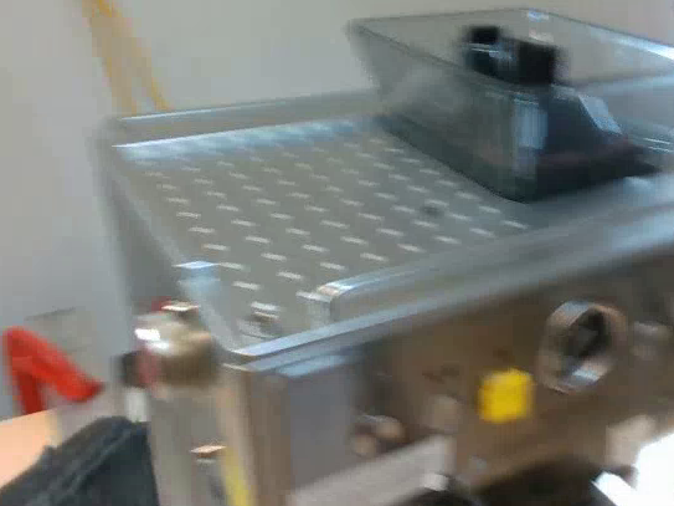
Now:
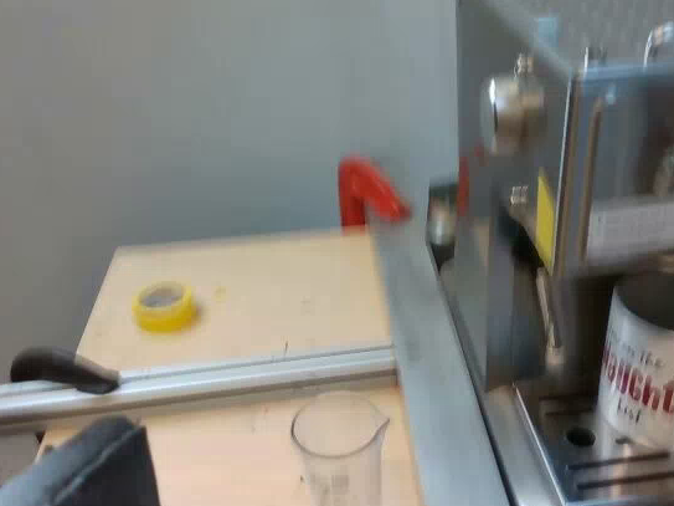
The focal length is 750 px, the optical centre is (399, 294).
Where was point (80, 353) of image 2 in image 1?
out of view
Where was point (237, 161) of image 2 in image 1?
out of view
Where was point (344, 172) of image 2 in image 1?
[7, 344]
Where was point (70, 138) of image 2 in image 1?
out of view
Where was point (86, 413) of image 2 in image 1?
out of view
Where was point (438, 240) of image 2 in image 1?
hidden
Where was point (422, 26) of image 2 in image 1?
[92, 174]
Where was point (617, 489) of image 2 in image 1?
out of view
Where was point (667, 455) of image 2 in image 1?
out of view
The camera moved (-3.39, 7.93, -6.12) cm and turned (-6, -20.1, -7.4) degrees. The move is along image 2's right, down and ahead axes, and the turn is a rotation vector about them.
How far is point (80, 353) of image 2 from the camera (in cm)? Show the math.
Same point in image 1: out of view, so can't triangulate
Depth ≈ 68.5 cm
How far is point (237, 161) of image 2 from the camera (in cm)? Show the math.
Same point in image 1: out of view, so can't triangulate
Depth ≈ 91.3 cm
